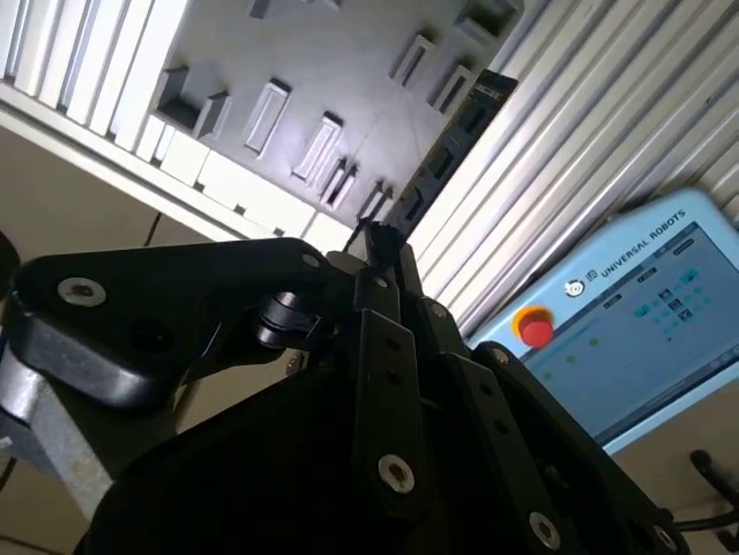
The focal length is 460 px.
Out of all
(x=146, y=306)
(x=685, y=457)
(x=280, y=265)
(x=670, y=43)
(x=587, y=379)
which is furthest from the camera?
(x=685, y=457)

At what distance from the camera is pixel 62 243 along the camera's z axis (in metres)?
0.42

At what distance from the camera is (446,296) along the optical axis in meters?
0.44

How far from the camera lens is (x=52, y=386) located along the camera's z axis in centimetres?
6.6

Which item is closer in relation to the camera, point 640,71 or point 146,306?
point 146,306

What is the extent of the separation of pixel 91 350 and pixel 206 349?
0.094ft

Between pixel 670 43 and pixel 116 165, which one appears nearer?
pixel 670 43

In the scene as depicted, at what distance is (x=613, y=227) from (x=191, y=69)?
1.178ft

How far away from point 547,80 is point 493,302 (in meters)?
0.20

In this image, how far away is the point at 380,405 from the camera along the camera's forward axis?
0.07m

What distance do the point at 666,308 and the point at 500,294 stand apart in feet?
0.49

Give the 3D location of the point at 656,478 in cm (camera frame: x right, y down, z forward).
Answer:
(113.9, 79.6, 178.7)

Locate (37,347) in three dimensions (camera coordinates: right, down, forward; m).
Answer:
(-0.047, 0.010, 0.065)

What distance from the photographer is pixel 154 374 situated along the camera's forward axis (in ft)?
0.21

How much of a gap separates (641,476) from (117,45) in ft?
7.07

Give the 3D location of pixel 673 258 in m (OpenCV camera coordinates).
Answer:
(0.265, -0.016, 0.392)

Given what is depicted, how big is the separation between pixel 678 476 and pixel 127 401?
225.4 cm

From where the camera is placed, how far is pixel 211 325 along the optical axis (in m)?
0.09

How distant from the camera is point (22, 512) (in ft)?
5.99

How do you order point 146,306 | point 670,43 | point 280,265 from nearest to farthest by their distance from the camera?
point 146,306, point 280,265, point 670,43

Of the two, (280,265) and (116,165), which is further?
(116,165)

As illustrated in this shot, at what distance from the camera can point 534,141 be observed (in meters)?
0.37

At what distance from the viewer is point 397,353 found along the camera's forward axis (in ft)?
0.30
